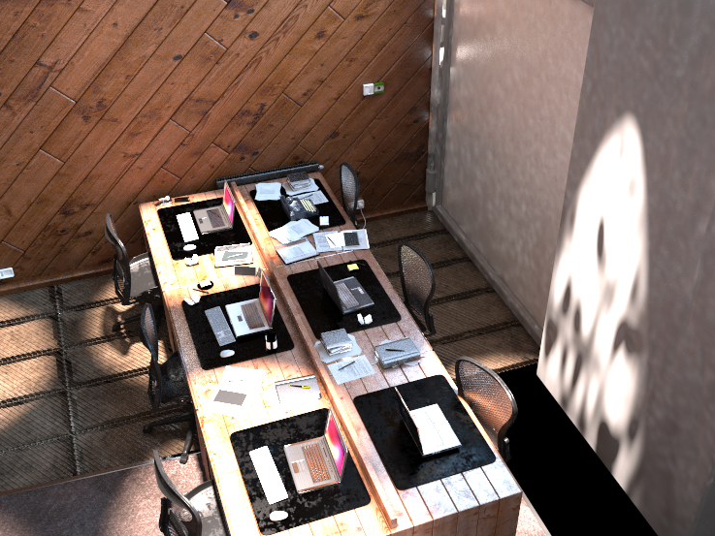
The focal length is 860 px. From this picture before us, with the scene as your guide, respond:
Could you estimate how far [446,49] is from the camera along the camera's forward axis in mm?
7997

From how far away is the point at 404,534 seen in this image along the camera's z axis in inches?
200

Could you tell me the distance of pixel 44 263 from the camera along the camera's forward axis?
8.06 meters

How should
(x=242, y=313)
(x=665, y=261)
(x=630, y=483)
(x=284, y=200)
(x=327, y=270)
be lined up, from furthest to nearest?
(x=284, y=200) > (x=327, y=270) > (x=242, y=313) > (x=630, y=483) > (x=665, y=261)

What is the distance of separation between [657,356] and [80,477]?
4107 millimetres

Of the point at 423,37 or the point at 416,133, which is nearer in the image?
the point at 423,37

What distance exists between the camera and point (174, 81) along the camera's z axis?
7.48m

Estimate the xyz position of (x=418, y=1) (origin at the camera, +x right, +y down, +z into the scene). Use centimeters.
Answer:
(56, -245, 782)

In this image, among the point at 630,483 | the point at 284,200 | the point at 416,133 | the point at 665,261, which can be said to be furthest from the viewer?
the point at 416,133

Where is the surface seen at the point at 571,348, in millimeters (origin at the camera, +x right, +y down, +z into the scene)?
(1578, 592, 6310)

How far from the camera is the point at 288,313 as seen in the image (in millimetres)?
6646

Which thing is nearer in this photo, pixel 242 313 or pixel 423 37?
pixel 242 313

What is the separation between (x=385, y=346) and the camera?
20.5 ft

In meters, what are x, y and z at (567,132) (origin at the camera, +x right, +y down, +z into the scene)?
(1.56, -1.01, 6.36)

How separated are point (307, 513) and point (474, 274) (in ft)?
12.1

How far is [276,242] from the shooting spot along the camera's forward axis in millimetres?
7410

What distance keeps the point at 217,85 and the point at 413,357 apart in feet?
10.3

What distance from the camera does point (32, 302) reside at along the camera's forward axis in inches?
313

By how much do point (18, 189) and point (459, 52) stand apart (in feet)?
13.5

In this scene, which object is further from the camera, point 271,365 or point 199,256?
point 199,256

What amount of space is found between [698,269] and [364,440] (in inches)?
91.5

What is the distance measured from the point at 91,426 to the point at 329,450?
2237mm

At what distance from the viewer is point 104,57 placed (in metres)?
7.16
